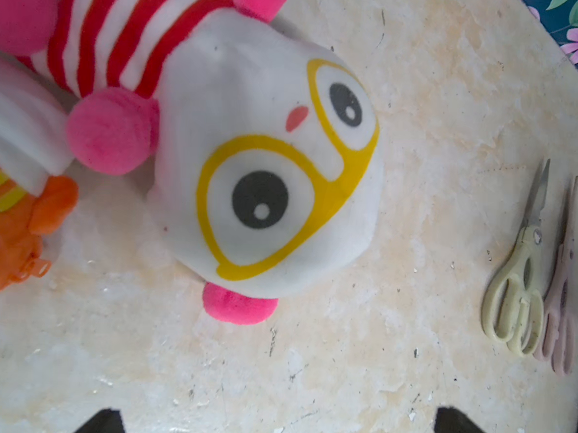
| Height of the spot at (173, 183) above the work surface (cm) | 6.0 |
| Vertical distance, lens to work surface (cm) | 19.2 |
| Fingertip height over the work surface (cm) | 10.6 |
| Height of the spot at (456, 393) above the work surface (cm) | 0.0 |
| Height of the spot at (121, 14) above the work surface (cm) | 6.3 |
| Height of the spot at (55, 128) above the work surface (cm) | 4.4 |
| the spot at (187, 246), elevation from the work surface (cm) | 5.6 |
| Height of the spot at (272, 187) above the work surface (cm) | 7.9 |
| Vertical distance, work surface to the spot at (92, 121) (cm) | 6.3 |
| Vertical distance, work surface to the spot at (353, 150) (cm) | 8.3 |
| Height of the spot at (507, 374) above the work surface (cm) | 0.0 |
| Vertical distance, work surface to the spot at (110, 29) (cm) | 6.0 |
